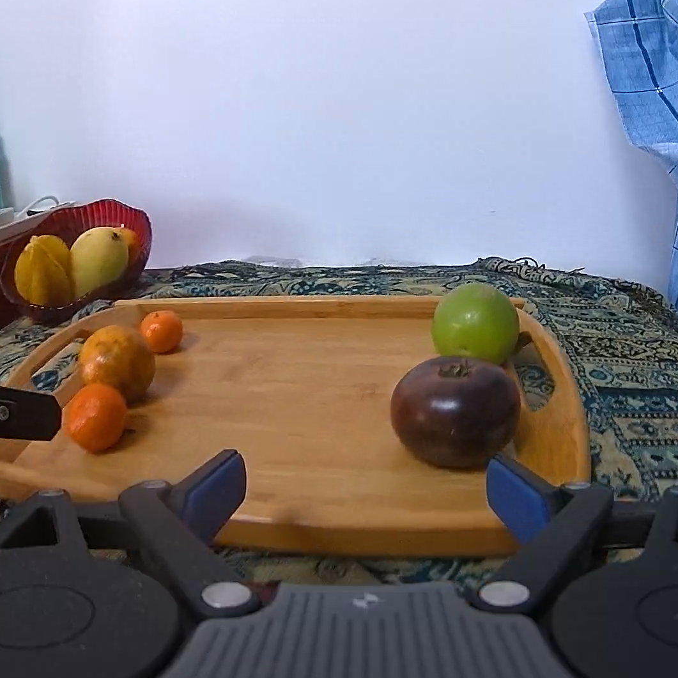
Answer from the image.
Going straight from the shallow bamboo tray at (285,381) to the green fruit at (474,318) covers thirteen centimetres.
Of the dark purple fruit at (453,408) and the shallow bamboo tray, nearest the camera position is the dark purple fruit.
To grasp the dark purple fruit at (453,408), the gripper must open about six centimetres.
